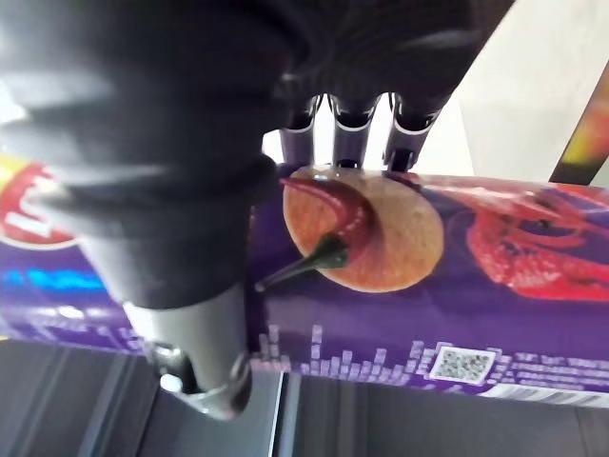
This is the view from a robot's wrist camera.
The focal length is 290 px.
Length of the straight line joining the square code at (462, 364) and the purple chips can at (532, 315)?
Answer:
2.3 cm.
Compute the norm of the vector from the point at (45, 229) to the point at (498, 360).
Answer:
13.6 cm.
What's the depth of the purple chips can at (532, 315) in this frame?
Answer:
8.0 cm.
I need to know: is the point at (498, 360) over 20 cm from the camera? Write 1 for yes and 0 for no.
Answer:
0
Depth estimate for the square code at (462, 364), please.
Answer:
8.3 cm.
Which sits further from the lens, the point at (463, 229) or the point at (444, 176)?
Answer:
The point at (444, 176).
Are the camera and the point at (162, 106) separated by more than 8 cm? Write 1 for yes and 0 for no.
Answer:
0
